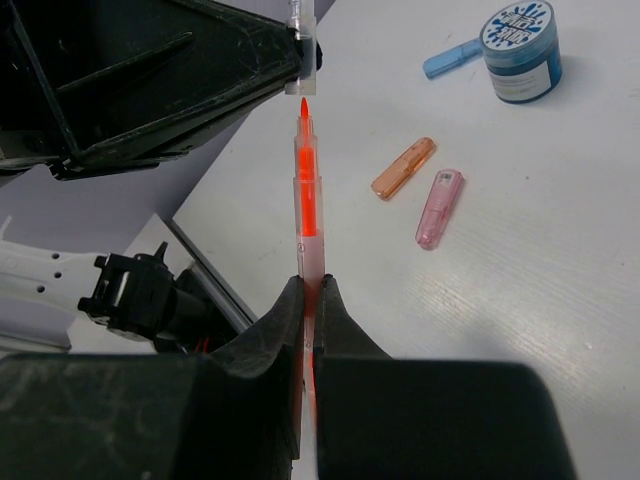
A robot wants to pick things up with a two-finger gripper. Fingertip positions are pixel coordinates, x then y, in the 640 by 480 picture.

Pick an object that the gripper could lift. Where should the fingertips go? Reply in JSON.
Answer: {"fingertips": [[419, 206], [460, 212]]}

